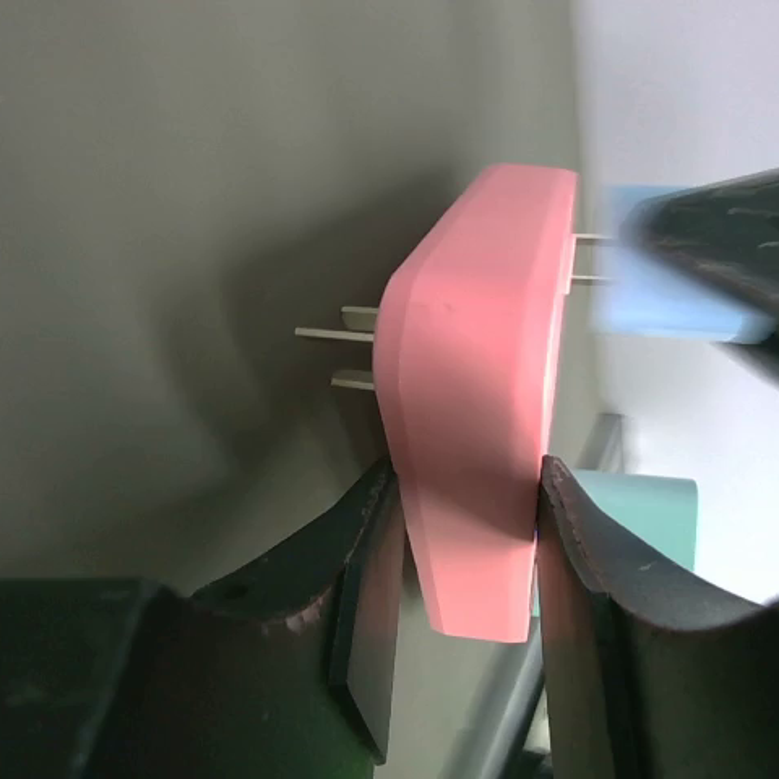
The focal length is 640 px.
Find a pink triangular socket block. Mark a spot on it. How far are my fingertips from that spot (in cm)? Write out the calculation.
Where the fingertips would meet: pixel (468, 472), depth ≈ 14.9 cm
Pink triangular socket block: pixel (468, 320), depth ≈ 11.1 cm
Ahead = object depth - fingertip depth = 11.1 - 14.9 = -3.8 cm
Right of the fingertips ≈ 0.0 cm
Down from the fingertips ≈ -3.1 cm
Distance = √(ahead² + right² + down²) = √((-3.8)² + 0.0² + (-3.1)²) = 4.9 cm
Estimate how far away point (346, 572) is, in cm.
8.4
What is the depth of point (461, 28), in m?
0.22
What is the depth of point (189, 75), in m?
0.12
